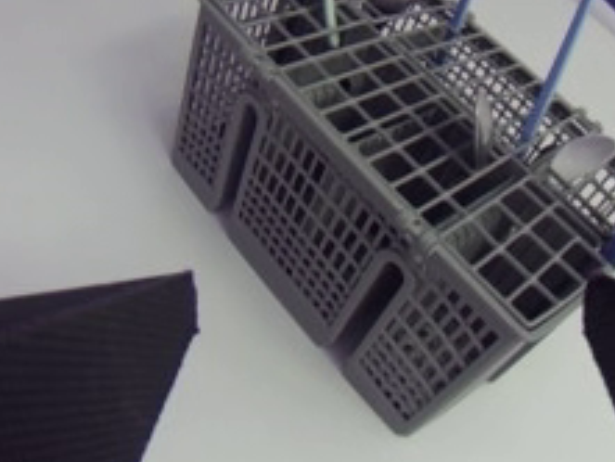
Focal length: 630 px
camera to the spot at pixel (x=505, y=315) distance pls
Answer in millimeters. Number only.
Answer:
218
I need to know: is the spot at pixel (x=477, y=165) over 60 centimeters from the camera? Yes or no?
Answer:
No.
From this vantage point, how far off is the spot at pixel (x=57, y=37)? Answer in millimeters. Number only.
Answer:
411
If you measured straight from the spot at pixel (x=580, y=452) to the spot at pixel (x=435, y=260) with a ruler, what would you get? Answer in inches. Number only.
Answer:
7.3
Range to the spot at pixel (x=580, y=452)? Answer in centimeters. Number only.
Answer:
32.4
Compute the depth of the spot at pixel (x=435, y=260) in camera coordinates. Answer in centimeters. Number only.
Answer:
22.9
